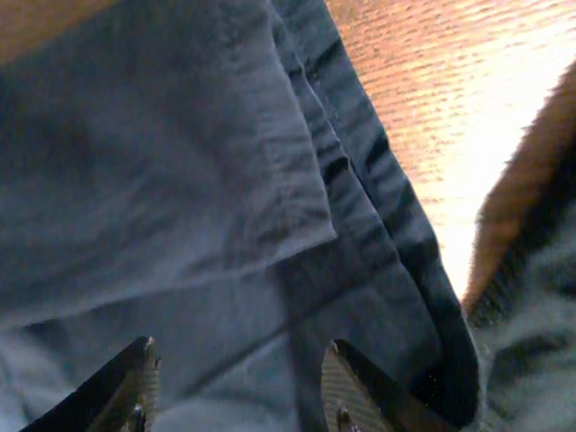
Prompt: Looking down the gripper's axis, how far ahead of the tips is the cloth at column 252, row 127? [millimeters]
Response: Around 62 millimeters

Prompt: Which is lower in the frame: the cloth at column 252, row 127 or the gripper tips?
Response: The gripper tips

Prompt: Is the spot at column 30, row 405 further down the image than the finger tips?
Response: Yes

